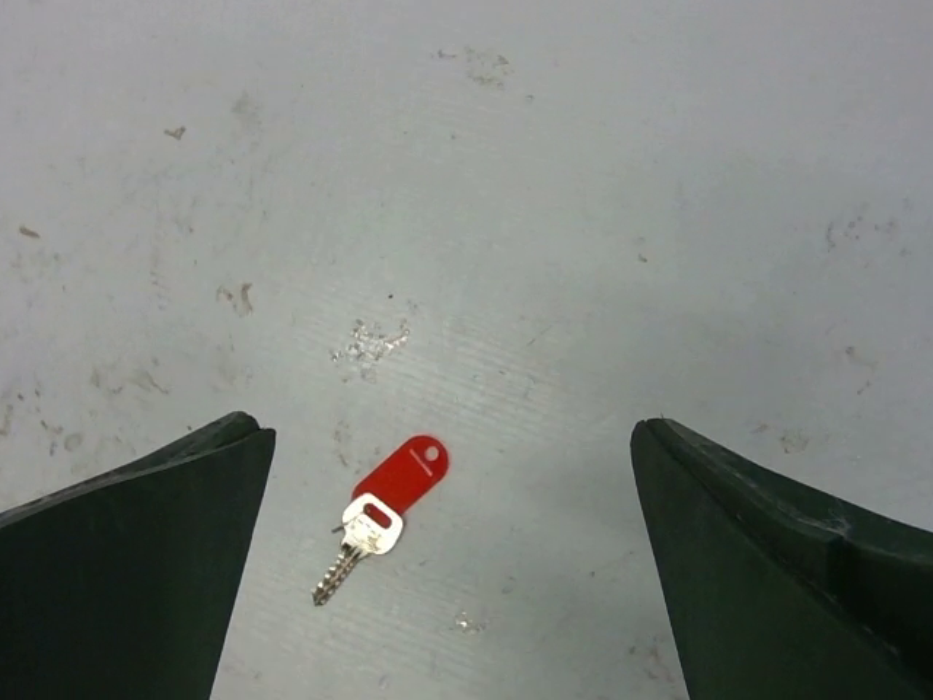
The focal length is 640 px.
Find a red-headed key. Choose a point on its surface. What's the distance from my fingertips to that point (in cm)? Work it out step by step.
Where the fingertips would meet: at (449, 426), depth: about 14.9 cm
Red-headed key: at (413, 467), depth: about 27.6 cm
Ahead = object depth - fingertip depth = 27.6 - 14.9 = 12.7 cm
Right of the fingertips: about -1.8 cm
Down from the fingertips: about 3.3 cm
Straight-line distance = sqrt(ahead^2 + right^2 + down^2) = sqrt(12.7^2 + (-1.8)^2 + 3.3^2) = 13.2 cm
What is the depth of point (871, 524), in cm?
8.2
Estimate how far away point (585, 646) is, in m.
0.256
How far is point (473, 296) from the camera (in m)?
0.286
